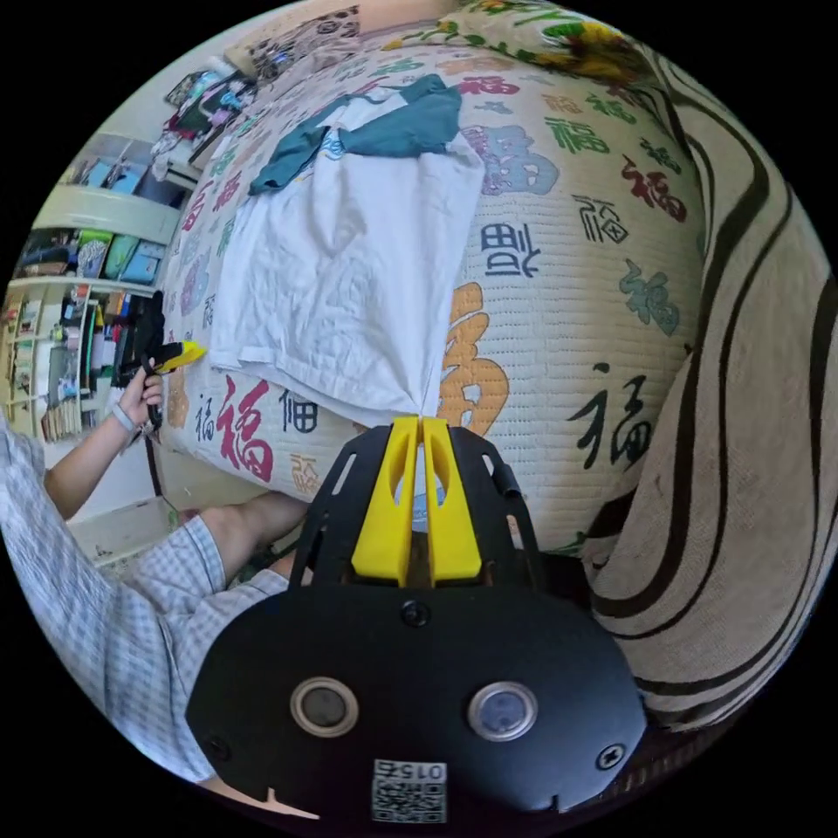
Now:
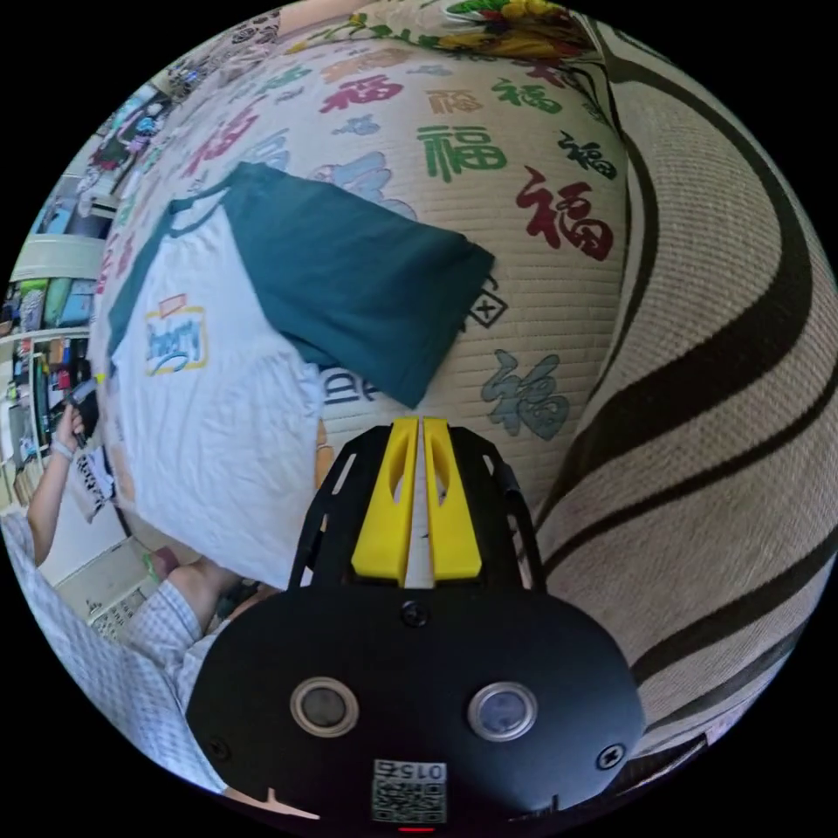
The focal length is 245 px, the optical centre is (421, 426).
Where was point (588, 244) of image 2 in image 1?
[671, 210]
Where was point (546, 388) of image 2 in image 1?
[663, 296]
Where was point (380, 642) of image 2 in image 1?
on the gripper
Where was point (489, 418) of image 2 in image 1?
[628, 307]
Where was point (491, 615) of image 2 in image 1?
on the gripper
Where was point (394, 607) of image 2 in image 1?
on the gripper
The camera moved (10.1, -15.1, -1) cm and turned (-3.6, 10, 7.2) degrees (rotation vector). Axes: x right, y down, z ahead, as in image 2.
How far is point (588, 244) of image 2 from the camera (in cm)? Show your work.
In image 1: (671, 210)
Lens distortion: too large to triangulate
Depth ~ 17.4 cm
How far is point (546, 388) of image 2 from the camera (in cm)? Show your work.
In image 1: (663, 296)
Lens distortion: too large to triangulate
Depth ~ 20.7 cm
